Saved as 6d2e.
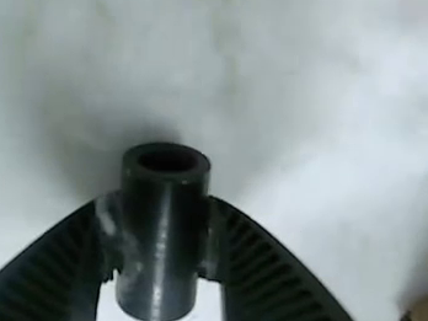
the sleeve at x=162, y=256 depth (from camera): 119 mm.
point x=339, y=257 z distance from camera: 159 mm.
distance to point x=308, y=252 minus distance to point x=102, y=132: 23 mm.
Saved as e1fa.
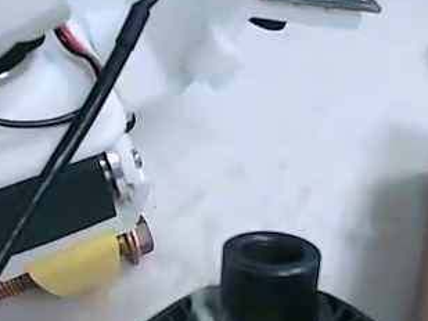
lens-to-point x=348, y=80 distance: 323 mm.
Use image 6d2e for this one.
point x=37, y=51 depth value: 124 mm.
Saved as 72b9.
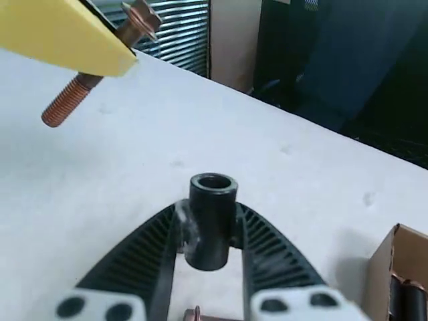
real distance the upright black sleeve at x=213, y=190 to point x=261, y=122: 347 mm.
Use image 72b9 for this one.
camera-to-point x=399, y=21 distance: 492 mm.
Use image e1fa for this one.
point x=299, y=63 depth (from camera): 331 mm.
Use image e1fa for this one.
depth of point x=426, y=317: 205 mm.
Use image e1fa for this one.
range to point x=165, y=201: 266 mm.
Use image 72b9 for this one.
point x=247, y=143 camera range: 404 mm.
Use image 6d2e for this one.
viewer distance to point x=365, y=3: 131 mm.
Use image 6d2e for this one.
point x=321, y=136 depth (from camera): 143 mm.
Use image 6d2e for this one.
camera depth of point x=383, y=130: 145 mm.
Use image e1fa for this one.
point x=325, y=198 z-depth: 269 mm.
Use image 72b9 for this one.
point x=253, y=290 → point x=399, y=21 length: 563 mm.
